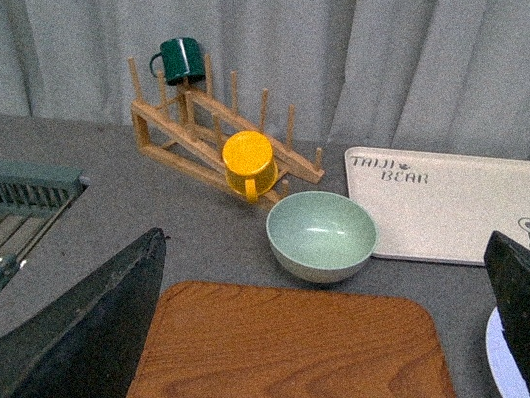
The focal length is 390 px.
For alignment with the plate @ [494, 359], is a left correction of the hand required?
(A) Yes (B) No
B
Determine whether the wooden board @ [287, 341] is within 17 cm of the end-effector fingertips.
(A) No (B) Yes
A
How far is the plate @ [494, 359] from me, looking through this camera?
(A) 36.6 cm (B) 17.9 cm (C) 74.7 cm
A
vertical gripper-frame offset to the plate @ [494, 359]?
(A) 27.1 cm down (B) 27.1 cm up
A
